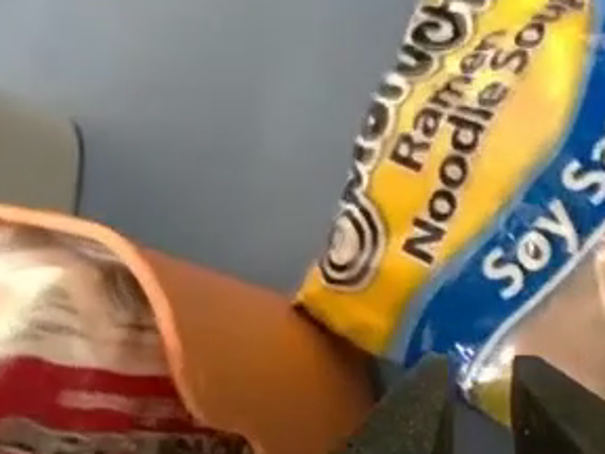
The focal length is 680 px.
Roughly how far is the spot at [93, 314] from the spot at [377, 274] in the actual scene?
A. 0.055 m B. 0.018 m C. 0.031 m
A
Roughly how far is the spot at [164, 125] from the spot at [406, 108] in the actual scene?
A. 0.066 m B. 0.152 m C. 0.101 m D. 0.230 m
B
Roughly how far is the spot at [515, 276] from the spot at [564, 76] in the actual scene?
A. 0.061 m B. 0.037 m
B
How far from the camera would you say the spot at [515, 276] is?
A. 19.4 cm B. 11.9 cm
B
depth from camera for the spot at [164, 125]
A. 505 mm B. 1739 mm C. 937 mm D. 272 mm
D
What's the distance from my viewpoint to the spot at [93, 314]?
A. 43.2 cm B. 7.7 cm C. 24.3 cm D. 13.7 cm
D
